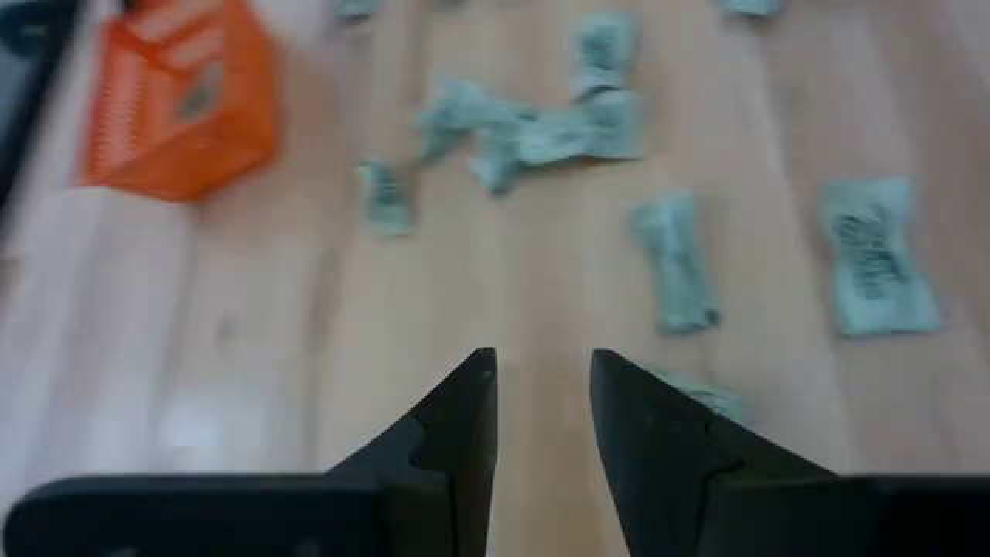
alignment offset from the gripper axis to the basket at <163, 99> (cm; positive means right and down)	-26.5, -5.8
fingers to the pale green packet at <882, 288> forward along the approach axis (cm)	7.2
end effector to the basket at <163, 99> axial (cm)	30.1
the pale green packet at <882, 288> left-right offset from the jaws (cm; positive means right)	12.8
